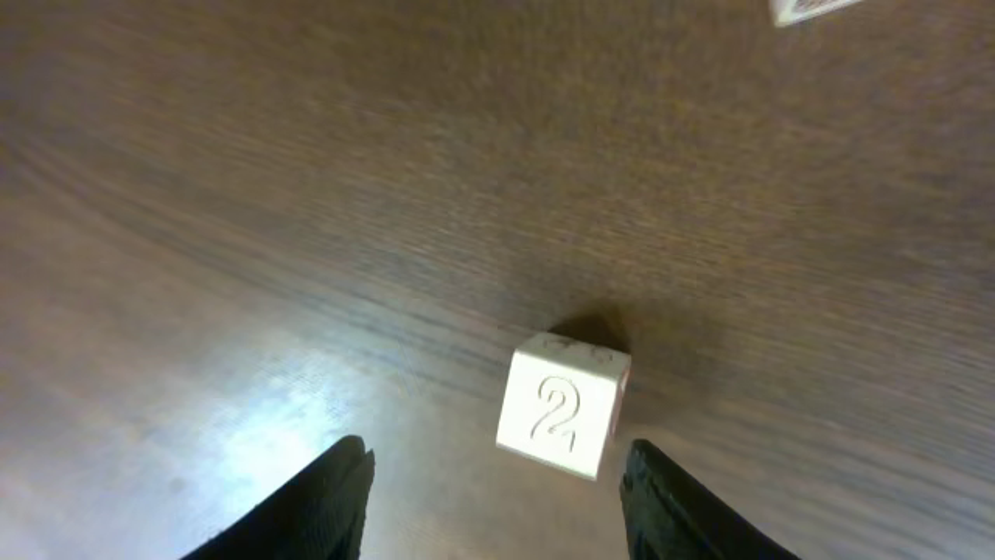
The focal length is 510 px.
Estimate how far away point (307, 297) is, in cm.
20.9
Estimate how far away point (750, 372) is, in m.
0.149
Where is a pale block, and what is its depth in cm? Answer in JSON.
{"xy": [568, 375], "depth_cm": 13.9}
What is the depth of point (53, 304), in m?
0.275
